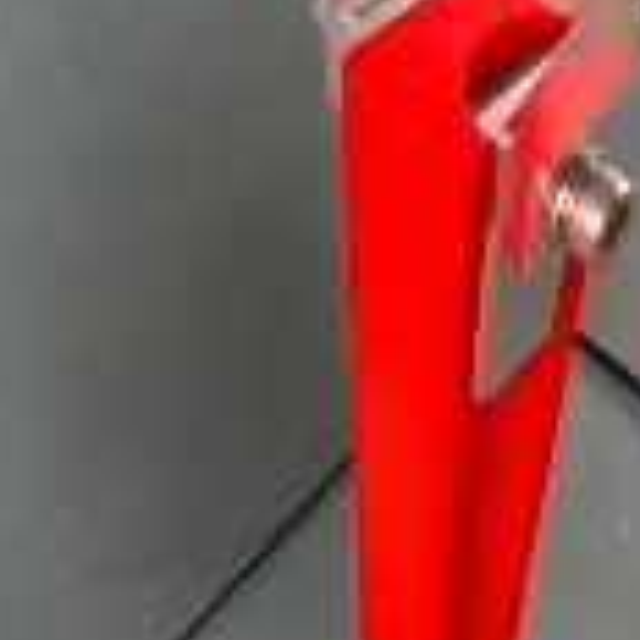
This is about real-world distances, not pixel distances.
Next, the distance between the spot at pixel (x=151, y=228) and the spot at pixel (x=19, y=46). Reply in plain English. I get 6.8 centimeters.
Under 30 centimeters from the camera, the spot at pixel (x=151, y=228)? no
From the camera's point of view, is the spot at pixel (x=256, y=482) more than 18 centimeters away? yes
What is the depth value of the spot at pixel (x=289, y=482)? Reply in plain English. It's 38.2 centimeters away.
